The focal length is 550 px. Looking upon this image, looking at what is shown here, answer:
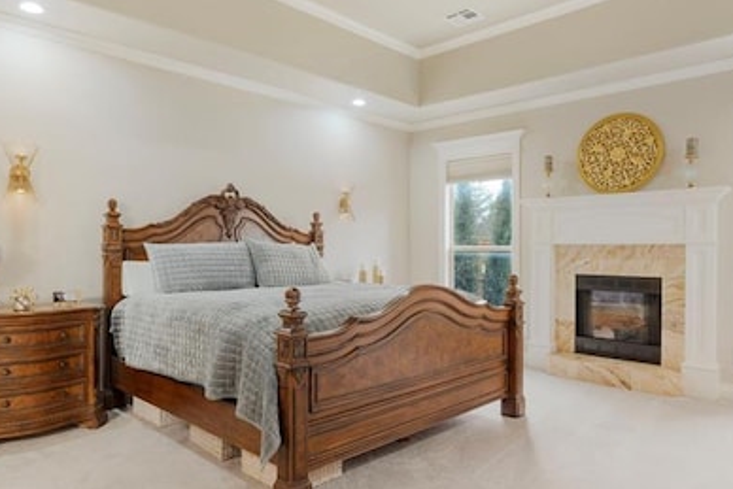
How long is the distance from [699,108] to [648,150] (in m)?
0.46

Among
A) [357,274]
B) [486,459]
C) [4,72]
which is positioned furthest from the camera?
[357,274]

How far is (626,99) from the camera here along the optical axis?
471cm

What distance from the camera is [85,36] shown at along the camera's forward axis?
3.89 m

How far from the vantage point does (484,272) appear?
5.93 m

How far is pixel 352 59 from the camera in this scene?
16.4 feet

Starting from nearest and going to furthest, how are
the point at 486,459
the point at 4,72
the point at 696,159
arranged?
the point at 486,459 < the point at 4,72 < the point at 696,159

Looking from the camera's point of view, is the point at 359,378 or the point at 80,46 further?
the point at 80,46

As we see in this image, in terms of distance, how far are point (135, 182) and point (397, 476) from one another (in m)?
2.92

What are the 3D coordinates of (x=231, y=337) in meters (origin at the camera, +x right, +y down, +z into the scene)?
(-0.66, 0.46, 2.69)

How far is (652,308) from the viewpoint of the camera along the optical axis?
4.61 meters

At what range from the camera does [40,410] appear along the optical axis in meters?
3.28

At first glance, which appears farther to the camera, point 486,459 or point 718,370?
point 718,370

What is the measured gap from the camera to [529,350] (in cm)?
529

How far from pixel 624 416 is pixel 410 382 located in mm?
1735

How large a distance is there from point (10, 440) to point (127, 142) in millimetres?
2164

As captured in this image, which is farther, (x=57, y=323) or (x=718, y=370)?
(x=718, y=370)

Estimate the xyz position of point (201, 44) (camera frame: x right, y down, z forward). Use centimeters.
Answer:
(-120, -145, 401)

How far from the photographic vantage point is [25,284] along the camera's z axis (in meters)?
3.67

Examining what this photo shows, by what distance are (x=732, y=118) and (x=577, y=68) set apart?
1.21 meters

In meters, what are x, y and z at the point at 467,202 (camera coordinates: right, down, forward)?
(1.12, -0.45, 6.06)

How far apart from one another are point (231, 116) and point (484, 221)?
9.28 ft

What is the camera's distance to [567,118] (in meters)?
5.09
